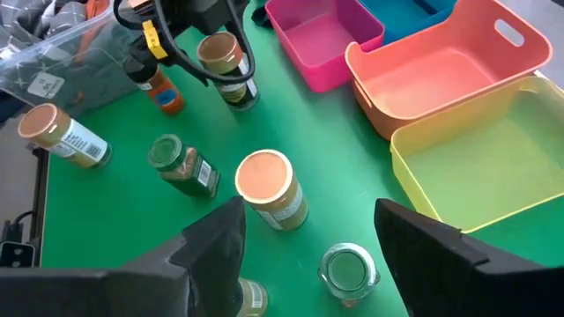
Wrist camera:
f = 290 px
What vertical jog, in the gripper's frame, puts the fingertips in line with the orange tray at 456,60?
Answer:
Shift 0.046 meters up.
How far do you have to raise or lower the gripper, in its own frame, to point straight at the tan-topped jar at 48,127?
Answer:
Move the gripper 0.038 meters down.
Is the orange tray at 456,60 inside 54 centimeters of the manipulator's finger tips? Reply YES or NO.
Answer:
YES
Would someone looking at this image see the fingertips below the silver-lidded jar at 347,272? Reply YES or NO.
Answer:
NO.
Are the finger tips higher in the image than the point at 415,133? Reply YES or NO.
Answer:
NO.
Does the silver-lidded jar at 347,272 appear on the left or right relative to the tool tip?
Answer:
Confirmed: right.
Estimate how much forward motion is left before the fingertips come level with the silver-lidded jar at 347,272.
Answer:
About 0.086 meters, forward only.
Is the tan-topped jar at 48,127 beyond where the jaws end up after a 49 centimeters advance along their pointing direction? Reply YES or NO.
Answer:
NO
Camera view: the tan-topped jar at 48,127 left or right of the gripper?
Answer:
My answer: left.
